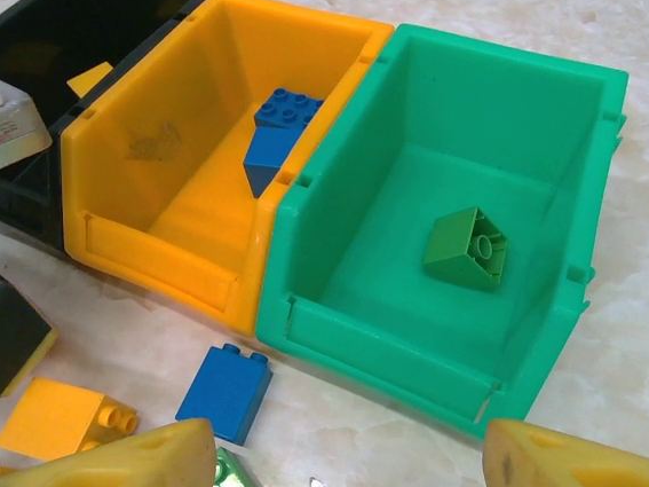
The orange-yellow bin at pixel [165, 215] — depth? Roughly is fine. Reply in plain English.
28 centimetres from the camera.

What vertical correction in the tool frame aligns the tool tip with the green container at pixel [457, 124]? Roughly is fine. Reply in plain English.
About 3 centimetres up.

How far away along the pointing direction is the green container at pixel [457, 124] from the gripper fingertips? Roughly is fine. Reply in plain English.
About 21 centimetres, forward only.

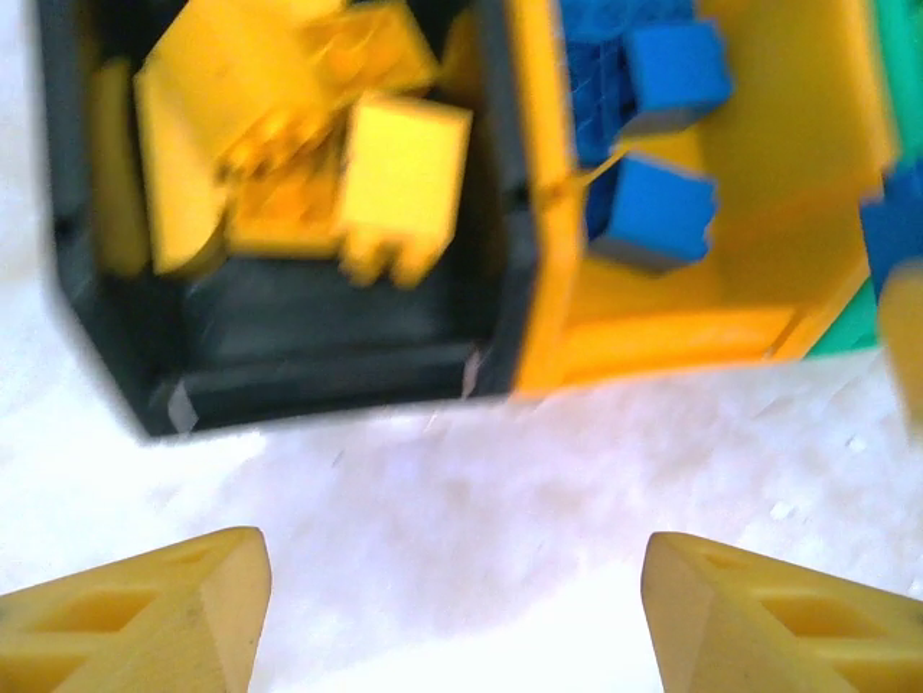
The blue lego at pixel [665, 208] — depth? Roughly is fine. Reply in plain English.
21 centimetres from the camera.

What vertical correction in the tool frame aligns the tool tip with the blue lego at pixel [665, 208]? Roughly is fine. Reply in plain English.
About 3 centimetres up.

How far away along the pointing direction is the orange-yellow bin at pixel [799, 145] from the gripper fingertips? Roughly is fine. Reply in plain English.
About 14 centimetres, forward only.

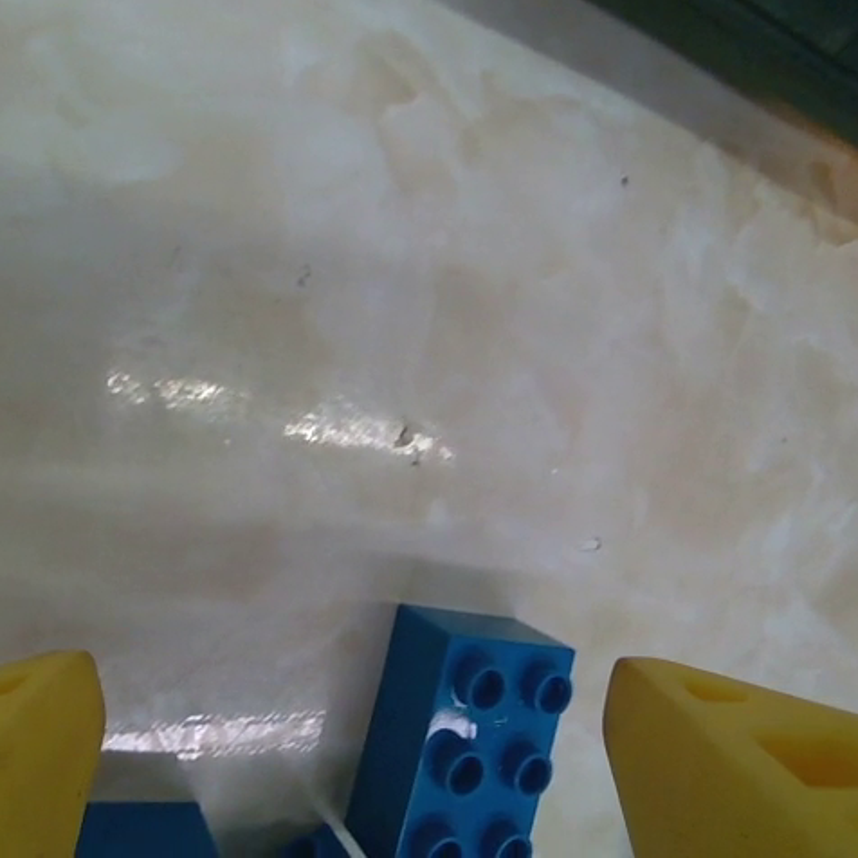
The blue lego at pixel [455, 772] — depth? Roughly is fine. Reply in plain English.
13 centimetres from the camera.

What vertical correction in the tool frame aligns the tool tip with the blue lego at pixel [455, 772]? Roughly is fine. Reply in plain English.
About 4 centimetres down.

